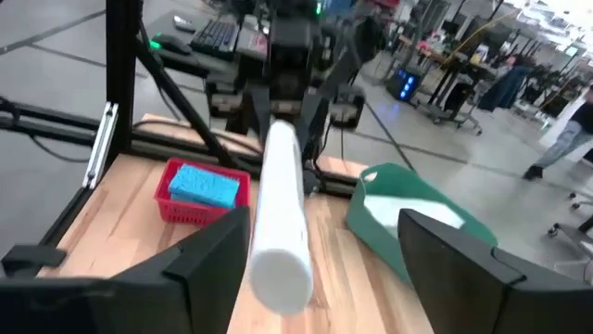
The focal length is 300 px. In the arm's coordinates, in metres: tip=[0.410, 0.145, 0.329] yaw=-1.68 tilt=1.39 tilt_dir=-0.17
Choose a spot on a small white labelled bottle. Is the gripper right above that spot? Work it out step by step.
Small white labelled bottle: pixel (281, 272)
Where the gripper would land: (307, 257)
Offset right in the picture ≈ -0.009 m
Offset up in the picture ≈ -0.004 m
Picture right, in the arm's axes = (cos(yaw), sin(yaw)) = (cos(-1.68), sin(-1.68)) = (-0.109, -0.994)
Picture up, in the arm's axes = (-sin(yaw), cos(yaw)) = (0.994, -0.109)
Move = offset right × picture right + offset up × picture up = -0.009 × (-0.109, -0.994) + (-0.004) × (0.994, -0.109) = (-0.003, 0.009) m
New position = tip + move = (0.410, 0.145) + (-0.003, 0.009) = (0.407, 0.154) m
Length of the move = √((-0.003)² + 0.009²) = 0.009 m
Lined up (within 0.02 m)? 0.009 < 0.02, so yes
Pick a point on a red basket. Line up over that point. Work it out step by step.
Red basket: pixel (178, 211)
Where the gripper would land: (307, 257)
Offset right in the picture ≈ -0.120 m
Offset up in the picture ≈ 0.300 m
Picture right, in the arm's axes = (cos(yaw), sin(yaw)) = (cos(-1.68), sin(-1.68)) = (-0.109, -0.994)
Picture up, in the arm's axes = (-sin(yaw), cos(yaw)) = (0.994, -0.109)
Move = offset right × picture right + offset up × picture up = -0.120 × (-0.109, -0.994) + 0.300 × (0.994, -0.109) = (0.311, 0.087) m
New position = tip + move = (0.410, 0.145) + (0.311, 0.087) = (0.721, 0.232) m
Length of the move = √(0.311² + 0.087²) = 0.323 m
Lined up before the move (within 0.02 m)? 0.323 ≥ 0.02, so no
